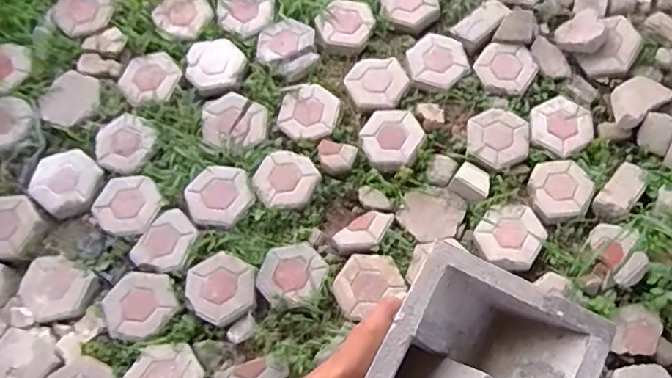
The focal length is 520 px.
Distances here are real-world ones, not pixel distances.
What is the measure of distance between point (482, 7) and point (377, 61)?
16.42 inches

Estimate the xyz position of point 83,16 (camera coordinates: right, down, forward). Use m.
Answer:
(-0.841, -0.581, 2.074)

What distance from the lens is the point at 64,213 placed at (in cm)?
176.5

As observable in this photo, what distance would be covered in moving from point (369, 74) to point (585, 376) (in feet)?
4.823

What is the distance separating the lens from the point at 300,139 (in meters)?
1.770

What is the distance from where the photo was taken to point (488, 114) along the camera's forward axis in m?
1.707

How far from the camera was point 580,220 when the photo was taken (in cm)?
149.6

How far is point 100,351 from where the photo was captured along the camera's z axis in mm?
1571

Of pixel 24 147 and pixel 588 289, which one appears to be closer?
pixel 588 289

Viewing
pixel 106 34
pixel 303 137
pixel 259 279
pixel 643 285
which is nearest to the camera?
pixel 643 285

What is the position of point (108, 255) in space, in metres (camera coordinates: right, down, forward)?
(-0.664, 0.208, 1.715)

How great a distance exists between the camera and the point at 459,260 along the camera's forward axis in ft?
1.674

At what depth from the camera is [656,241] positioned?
4.383 ft

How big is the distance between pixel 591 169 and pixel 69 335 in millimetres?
1616

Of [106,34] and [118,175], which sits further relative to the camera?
[106,34]

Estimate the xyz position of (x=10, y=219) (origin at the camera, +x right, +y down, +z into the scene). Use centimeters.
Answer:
(-94.1, 10.4, 176.1)

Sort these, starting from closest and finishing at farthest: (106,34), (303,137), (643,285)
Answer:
(643,285) → (303,137) → (106,34)

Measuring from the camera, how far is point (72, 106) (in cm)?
192.5

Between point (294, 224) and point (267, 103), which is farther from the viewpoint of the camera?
point (267, 103)

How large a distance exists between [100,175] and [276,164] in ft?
1.753

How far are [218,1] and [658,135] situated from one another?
1.562 metres

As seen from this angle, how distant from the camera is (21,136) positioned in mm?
1905

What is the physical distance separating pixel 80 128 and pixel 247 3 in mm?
690
